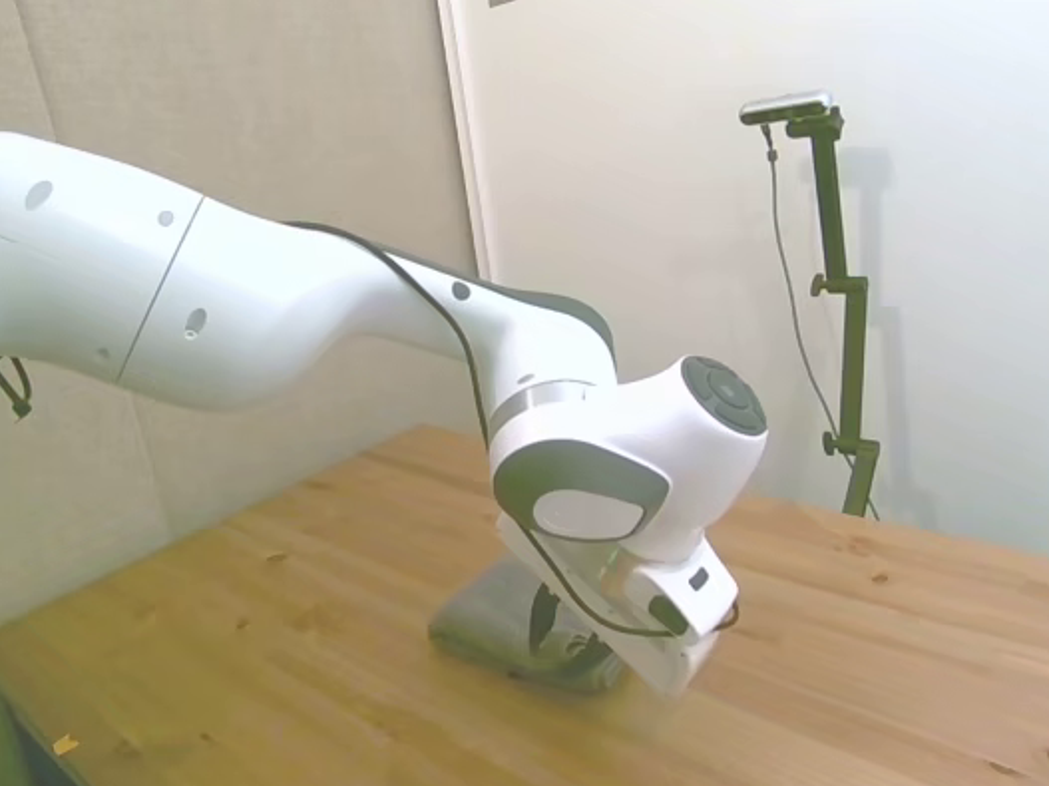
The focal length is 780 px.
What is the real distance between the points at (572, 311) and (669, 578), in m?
0.20
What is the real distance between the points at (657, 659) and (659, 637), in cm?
1.9
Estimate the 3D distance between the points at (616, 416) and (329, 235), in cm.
20.4
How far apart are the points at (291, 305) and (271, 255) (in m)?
0.03
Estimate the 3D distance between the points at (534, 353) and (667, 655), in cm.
25.6
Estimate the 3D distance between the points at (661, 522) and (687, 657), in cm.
11.9
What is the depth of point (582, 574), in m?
0.62
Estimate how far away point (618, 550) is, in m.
0.55
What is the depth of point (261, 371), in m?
0.39
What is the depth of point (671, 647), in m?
0.58
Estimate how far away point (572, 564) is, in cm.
62.1
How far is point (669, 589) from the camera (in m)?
0.55
